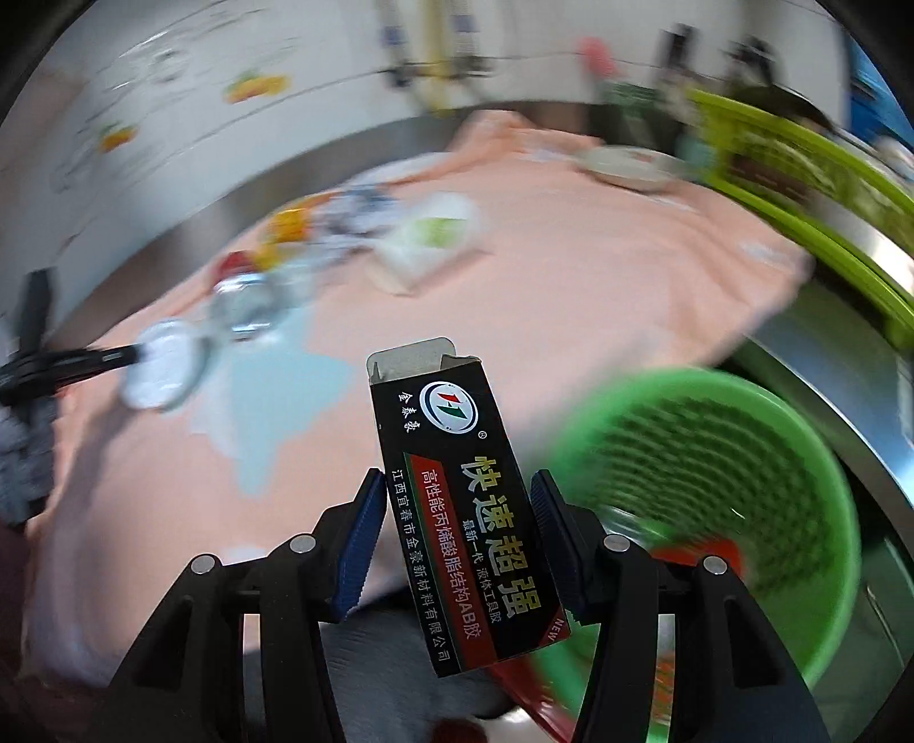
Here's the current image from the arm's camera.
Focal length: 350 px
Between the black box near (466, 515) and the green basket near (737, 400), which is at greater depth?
The green basket is further away.
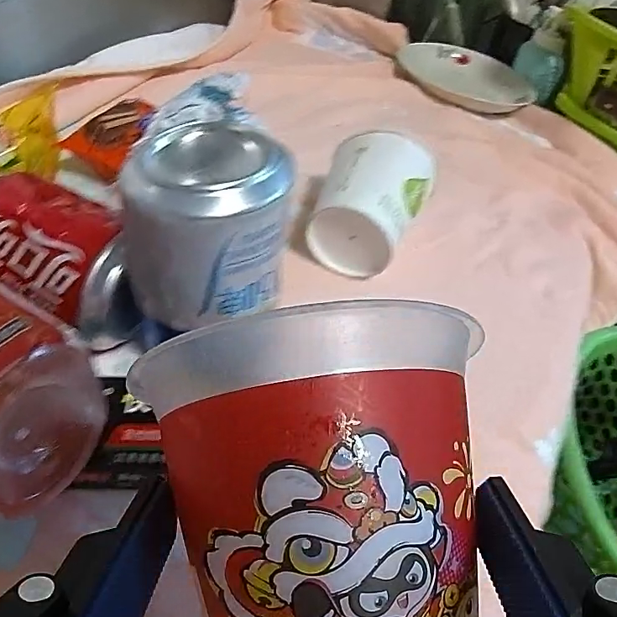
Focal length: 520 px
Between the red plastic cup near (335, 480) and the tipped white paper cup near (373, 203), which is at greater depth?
The tipped white paper cup is further away.
